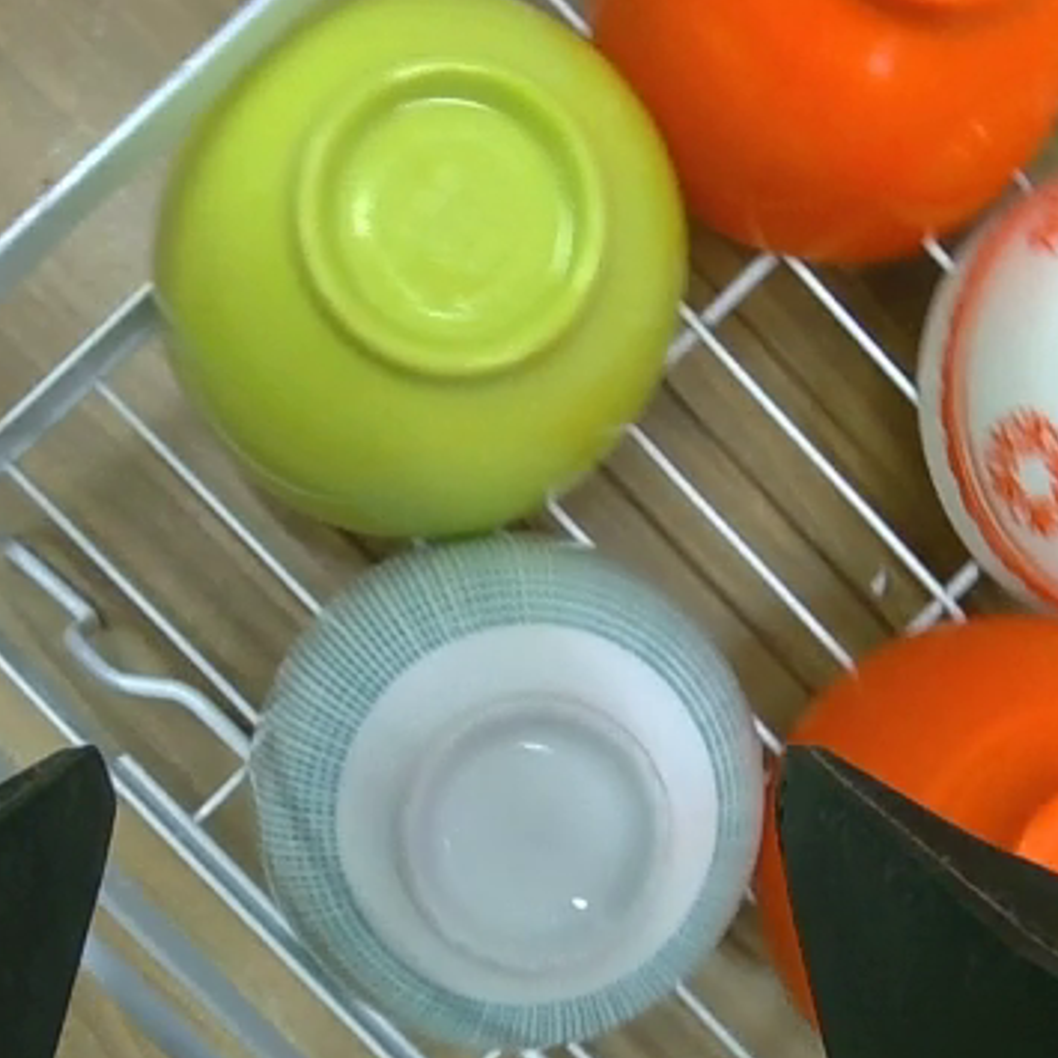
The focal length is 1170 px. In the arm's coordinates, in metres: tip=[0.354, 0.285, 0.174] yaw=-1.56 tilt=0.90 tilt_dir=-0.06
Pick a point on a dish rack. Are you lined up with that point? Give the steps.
Dish rack: pixel (37, 600)
Where the gripper would land if lowered vertically: (422, 737)
Error right in the picture ≈ -0.095 m
Error up in the picture ≈ 0.029 m
Picture right, in the arm's axes = (cos(yaw), sin(yaw)) = (cos(-1.56), sin(-1.56)) = (0.011, -1.000)
Picture up, in the arm's axes = (-sin(yaw), cos(yaw)) = (1.000, 0.011)
Move = error right * picture right + error up * picture up = -0.095 * (0.011, -1.000) + 0.029 * (1.000, 0.011) = (0.028, 0.095) m
Target = tip + move = (0.354, 0.285) + (0.028, 0.095) = (0.382, 0.380) m
Length of the move = sqrt(0.028^2 + 0.095^2) = 0.099 m
Lined up (within 0.02 m)? 0.099 >= 0.02, so no
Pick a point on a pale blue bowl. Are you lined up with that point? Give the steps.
Pale blue bowl: pixel (552, 612)
Where the gripper would land if lowered vertically: (422, 737)
Error right in the picture ≈ 0.025 m
Error up in the picture ≈ 0.023 m
Picture right, in the arm's axes = (cos(yaw), sin(yaw)) = (cos(-1.56), sin(-1.56)) = (0.011, -1.000)
Picture up, in the arm's axes = (-sin(yaw), cos(yaw)) = (1.000, 0.011)
Move = error right * picture right + error up * picture up = 0.025 * (0.011, -1.000) + 0.023 * (1.000, 0.011) = (0.023, -0.025) m
Target = tip + move = (0.354, 0.285) + (0.023, -0.025) = (0.377, 0.260) m
Length of the move = sqrt(0.023^2 + (-0.025)^2) = 0.034 m
Lined up (within 0.02 m)? 0.034 >= 0.02, so no
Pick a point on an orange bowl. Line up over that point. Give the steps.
Orange bowl: pixel (1056, 740)
Where the gripper would land if lowered vertically: (422, 737)
Error right in the picture ≈ 0.120 m
Error up in the picture ≈ -0.003 m
Picture right, in the arm's axes = (cos(yaw), sin(yaw)) = (cos(-1.56), sin(-1.56)) = (0.011, -1.000)
Picture up, in the arm's axes = (-sin(yaw), cos(yaw)) = (1.000, 0.011)
Move = error right * picture right + error up * picture up = 0.120 * (0.011, -1.000) + (-0.003) * (1.000, 0.011) = (-0.002, -0.120) m
Target = tip + move = (0.354, 0.285) + (-0.002, -0.120) = (0.352, 0.165) m
Length of the move = sqrt((-0.002)^2 + (-0.120)^2) = 0.120 m
Already lined up (within 0.02 m)? 0.120 >= 0.02, so no
